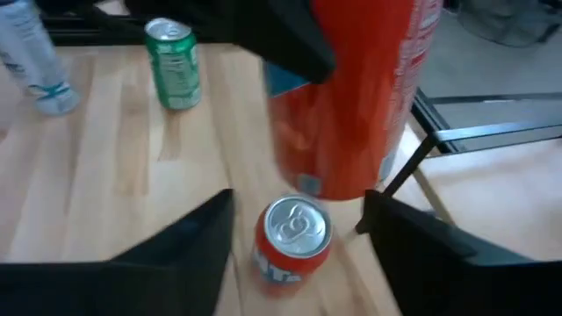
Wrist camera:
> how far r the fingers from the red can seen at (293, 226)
12.2 centimeters
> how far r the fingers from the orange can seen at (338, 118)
3.4 centimeters
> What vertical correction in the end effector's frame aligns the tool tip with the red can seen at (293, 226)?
down by 7.6 centimeters
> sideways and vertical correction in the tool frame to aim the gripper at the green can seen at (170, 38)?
left by 14.9 centimeters and up by 6.8 centimeters
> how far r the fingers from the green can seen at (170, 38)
33.8 centimeters
